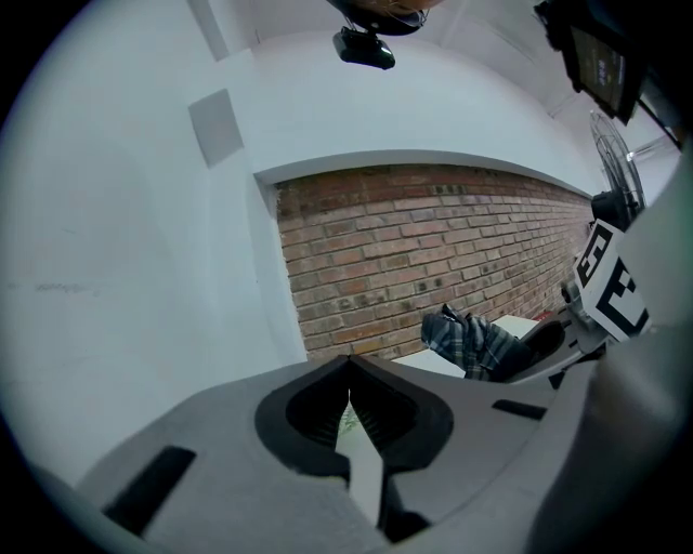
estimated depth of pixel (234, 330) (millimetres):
383
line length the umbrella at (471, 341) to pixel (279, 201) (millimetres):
734
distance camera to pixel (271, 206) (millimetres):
586
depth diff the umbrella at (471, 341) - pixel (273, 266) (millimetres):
-377
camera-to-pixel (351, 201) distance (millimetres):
633
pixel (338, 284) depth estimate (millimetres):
616
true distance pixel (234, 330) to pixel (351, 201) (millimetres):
612
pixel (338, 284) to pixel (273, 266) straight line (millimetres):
243
